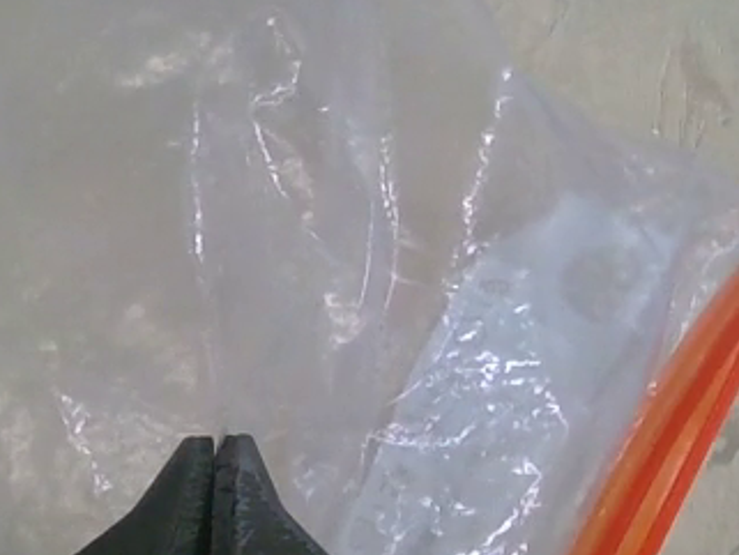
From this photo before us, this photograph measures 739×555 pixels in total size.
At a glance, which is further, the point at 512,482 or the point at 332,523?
the point at 512,482

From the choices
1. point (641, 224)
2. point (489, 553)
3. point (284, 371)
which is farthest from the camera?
point (641, 224)

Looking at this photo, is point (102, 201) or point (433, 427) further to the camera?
point (433, 427)

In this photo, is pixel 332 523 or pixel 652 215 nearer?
pixel 332 523

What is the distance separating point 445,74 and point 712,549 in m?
0.205

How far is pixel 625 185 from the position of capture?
0.312 m

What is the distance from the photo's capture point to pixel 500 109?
0.944 ft

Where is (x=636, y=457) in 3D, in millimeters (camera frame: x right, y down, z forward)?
(85, 58, 299)

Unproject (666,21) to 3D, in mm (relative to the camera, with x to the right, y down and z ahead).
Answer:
(101, -88, 323)

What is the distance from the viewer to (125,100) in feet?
0.768

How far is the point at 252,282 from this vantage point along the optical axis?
25.0cm

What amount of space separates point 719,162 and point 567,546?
0.487 feet

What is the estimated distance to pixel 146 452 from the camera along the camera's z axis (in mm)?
238

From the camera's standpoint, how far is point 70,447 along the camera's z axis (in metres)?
0.229

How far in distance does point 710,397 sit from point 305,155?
0.156 m

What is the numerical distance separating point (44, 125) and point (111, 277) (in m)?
0.043

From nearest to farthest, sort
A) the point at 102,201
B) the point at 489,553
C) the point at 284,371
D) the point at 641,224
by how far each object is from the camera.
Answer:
the point at 102,201
the point at 284,371
the point at 489,553
the point at 641,224

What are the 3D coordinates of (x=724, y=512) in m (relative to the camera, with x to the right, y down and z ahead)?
(0.132, 0.088, 0.348)

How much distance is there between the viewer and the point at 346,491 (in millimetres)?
264

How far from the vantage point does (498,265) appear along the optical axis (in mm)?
285

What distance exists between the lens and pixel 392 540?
0.270 m

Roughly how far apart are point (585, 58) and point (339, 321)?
12.5cm

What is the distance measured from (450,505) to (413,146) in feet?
0.360
